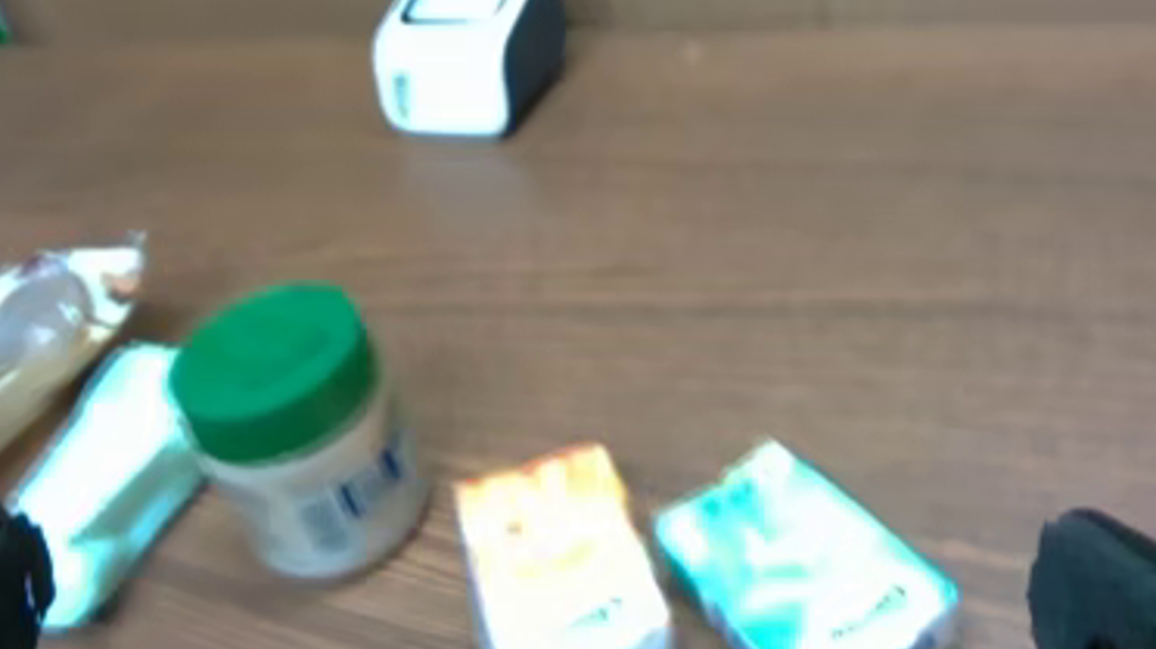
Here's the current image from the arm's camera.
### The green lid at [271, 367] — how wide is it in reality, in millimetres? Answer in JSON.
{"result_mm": 60}

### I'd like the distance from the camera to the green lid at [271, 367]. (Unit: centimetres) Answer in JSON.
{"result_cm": 32.0}

